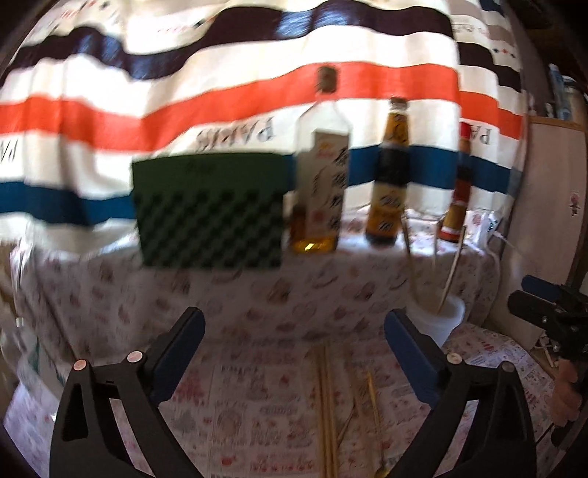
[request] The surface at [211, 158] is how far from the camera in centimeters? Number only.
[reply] 20.0
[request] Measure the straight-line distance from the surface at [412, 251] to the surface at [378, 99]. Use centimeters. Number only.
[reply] 25.1
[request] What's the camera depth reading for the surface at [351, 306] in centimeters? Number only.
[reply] 33.4
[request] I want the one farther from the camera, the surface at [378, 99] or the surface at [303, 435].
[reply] surface at [378, 99]
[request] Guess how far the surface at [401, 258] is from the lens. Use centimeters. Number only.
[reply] 32.1
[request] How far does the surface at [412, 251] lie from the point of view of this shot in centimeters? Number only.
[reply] 33.6
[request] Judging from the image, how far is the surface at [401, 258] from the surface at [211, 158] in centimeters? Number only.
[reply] 29.5
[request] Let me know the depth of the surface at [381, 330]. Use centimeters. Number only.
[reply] 36.8
